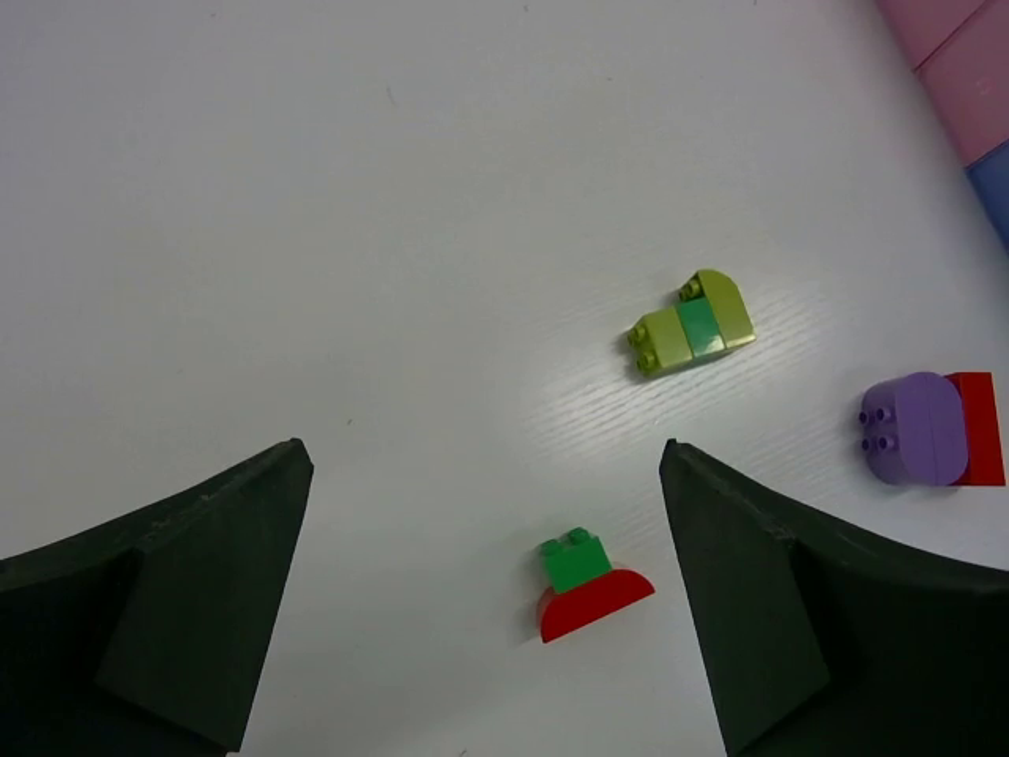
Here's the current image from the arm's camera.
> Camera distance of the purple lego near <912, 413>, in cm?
33.5 centimetres
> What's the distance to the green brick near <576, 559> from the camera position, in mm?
313 millimetres
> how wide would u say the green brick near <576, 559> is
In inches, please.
1.2 inches
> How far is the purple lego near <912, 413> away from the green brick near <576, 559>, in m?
0.201 metres
